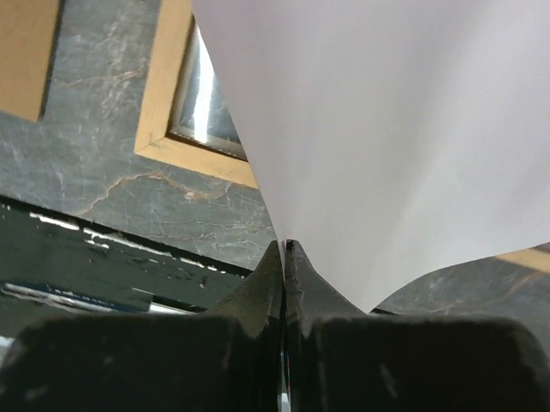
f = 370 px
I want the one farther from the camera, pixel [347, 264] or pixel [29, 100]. pixel [347, 264]
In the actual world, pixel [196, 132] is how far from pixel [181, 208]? 0.055 metres
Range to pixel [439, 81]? 0.220 metres
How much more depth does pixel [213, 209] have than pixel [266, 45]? 0.052 metres
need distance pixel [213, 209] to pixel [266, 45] 0.109 metres
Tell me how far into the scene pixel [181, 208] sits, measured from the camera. 0.250 metres
